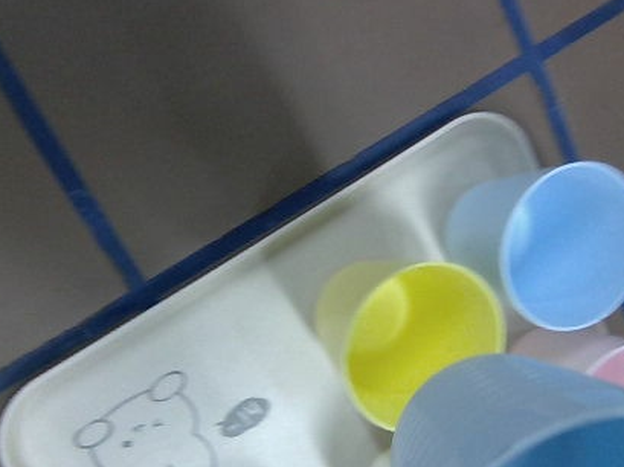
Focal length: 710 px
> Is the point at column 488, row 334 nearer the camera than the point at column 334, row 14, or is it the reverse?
point at column 488, row 334
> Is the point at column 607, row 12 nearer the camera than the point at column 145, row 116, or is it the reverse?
point at column 145, row 116
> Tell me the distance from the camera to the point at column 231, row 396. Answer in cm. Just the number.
36
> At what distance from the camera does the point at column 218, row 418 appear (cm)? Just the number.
36
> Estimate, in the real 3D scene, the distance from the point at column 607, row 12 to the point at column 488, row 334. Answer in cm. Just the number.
21
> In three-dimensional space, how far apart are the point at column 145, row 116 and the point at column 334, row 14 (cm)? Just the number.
11
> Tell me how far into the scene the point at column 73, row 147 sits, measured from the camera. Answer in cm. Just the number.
34
